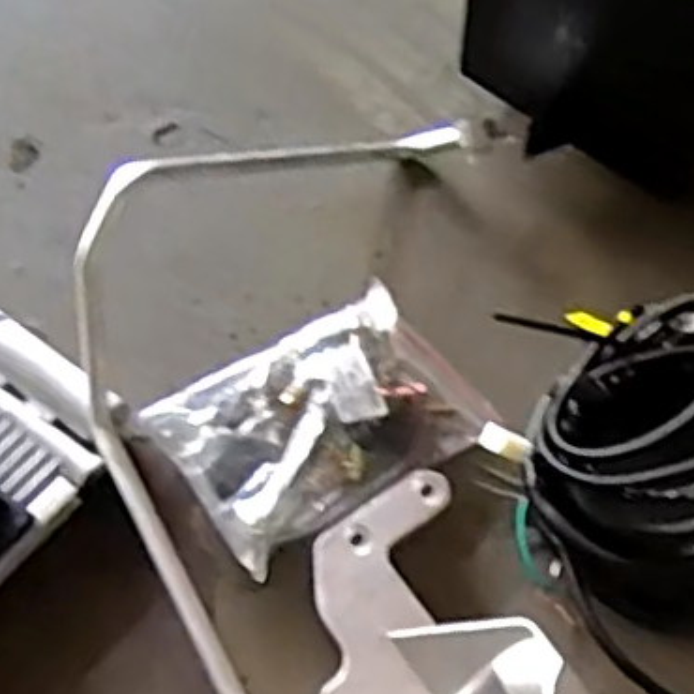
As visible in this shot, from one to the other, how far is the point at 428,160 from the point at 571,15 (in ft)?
0.44

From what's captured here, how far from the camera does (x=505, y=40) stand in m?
0.72

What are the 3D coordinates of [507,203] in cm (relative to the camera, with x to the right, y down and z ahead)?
(10.7, -9.5, 73.2)

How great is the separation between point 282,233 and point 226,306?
65mm

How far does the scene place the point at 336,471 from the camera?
0.64 m

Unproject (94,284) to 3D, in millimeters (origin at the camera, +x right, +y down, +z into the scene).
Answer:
(-142, -35, 635)

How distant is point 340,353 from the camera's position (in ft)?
2.17

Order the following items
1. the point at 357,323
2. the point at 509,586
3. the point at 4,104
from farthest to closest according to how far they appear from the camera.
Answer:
the point at 4,104 > the point at 357,323 > the point at 509,586

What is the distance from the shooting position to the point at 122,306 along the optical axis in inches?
25.48

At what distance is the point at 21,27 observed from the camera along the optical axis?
2.690ft

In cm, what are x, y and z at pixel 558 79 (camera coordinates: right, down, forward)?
(13.8, -17.4, 72.0)

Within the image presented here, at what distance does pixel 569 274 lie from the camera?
2.370 feet

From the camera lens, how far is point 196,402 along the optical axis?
0.65 metres

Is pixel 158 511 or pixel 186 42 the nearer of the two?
pixel 158 511

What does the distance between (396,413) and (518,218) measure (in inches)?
6.74

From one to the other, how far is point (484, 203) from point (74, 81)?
30.4 centimetres

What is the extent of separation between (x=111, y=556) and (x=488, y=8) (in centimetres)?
41.8

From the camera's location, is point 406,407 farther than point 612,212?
No

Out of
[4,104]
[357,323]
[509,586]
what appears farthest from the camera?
[4,104]

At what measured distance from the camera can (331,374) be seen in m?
0.65

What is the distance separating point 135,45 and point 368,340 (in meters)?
0.30

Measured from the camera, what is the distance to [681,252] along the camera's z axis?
2.313ft

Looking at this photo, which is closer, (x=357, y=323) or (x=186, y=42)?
(x=357, y=323)
